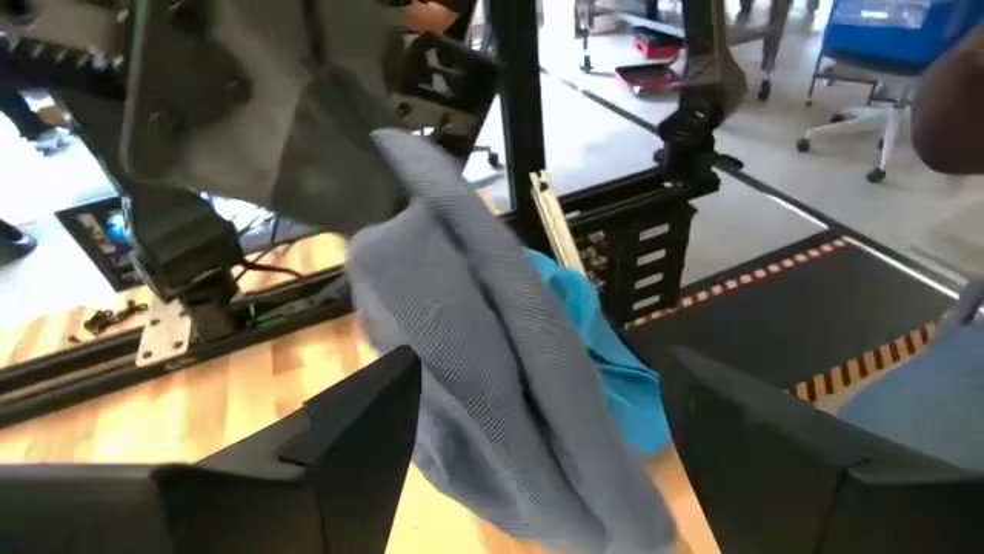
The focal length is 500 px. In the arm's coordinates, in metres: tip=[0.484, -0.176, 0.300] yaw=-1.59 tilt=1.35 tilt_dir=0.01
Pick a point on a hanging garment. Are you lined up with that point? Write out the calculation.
Hanging garment: pixel (492, 383)
Going straight down, the gripper lands at: (543, 372)
Error right in the image ≈ -0.012 m
Error up in the image ≈ -0.001 m
Image right, in the arm's axes = (cos(yaw), sin(yaw)) = (cos(-1.59), sin(-1.59)) = (-0.019, -1.000)
Image up, in the arm's axes = (-sin(yaw), cos(yaw)) = (1.000, -0.019)
Move = error right × image right + error up × image up = -0.012 × (-0.019, -1.000) + (-0.001) × (1.000, -0.019) = (-0.001, 0.012) m
Goal = tip + move = (0.484, -0.176) + (-0.001, 0.012) = (0.483, -0.164) m
Distance to move = √((-0.001)² + 0.012²) = 0.012 m
Lined up (within 0.02 m)? 0.012 < 0.02, so yes
